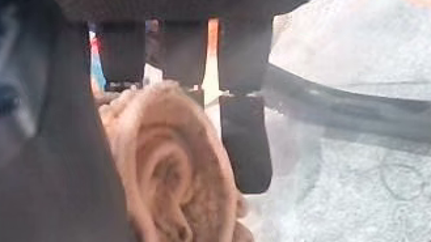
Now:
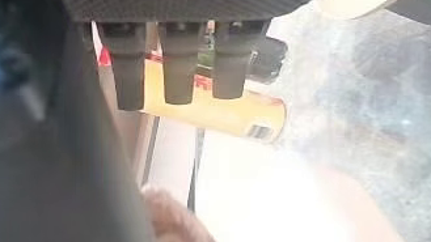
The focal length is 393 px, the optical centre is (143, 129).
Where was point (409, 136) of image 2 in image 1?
[264, 209]
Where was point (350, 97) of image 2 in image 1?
hidden
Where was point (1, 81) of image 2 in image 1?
moved
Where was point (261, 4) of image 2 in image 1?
on the gripper
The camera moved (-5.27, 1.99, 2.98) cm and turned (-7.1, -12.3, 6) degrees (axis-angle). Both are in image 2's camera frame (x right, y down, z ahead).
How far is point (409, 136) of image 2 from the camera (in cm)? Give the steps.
In image 1: (264, 209)
Lens distortion: small
Corrected for the turn = (264, 209) rotated by (7.1, 12.3, -6) degrees = (368, 146)
Shift in x = 368 - 409 = -41 px
Pixels from centre = 368 - 143 = 225 px
Depth = (focal length * move right - pixels from centre * move ahead) / shift = (393 * (-5.27) - 225 * 2.98) / (-41) = (-2071.11 - 670.5) / (-41) = -2741.61 / (-41) = 66.9 cm
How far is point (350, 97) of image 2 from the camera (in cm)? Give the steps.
In image 1: hidden, so can't triangulate
Depth ≈ 82.8 cm
